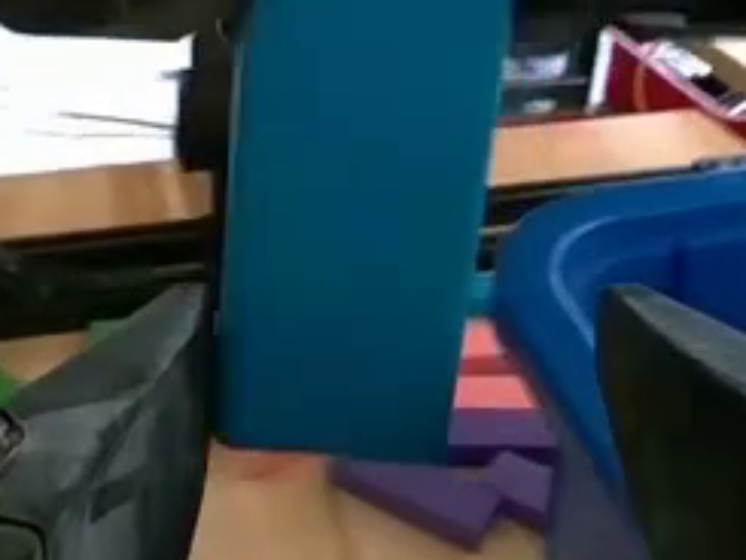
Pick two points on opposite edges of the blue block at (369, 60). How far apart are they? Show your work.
Real size ≈ 2.4 cm
Edge pixels: (240, 48), (498, 72)
Apparent size = √((498 - 240)² + (72 - 48)²) = 259 px
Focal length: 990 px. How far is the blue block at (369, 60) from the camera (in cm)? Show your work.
Distance from the camera = focal length · real size / apparent size = 990 · 2.4 / 259 = 9.2 cm
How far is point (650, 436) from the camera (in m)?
0.091
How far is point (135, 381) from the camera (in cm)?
7.9
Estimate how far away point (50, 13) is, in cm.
14.6
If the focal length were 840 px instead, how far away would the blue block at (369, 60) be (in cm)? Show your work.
Distance from the camera = focal length · real size / apparent size = 840 · 2.4 / 259 = 7.8 cm
